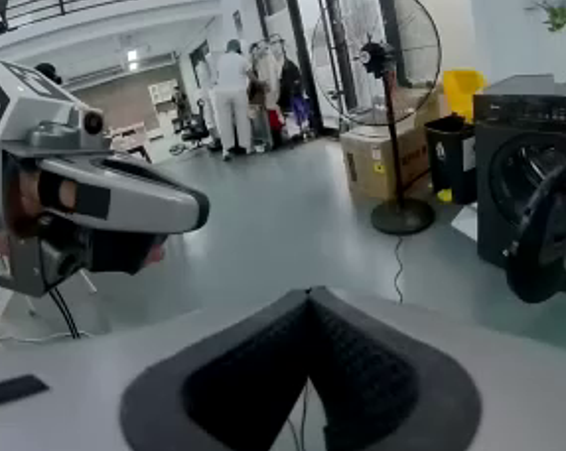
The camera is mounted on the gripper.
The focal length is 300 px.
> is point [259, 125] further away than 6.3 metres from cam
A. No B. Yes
A
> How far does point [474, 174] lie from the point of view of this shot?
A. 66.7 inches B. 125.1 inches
A
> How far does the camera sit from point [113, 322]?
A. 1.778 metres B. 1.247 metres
A
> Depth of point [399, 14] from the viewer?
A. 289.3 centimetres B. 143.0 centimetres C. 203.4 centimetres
C
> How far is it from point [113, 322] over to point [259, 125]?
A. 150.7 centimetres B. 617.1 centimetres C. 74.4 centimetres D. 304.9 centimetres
D
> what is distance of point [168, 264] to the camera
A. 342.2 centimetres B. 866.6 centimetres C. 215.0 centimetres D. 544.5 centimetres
C
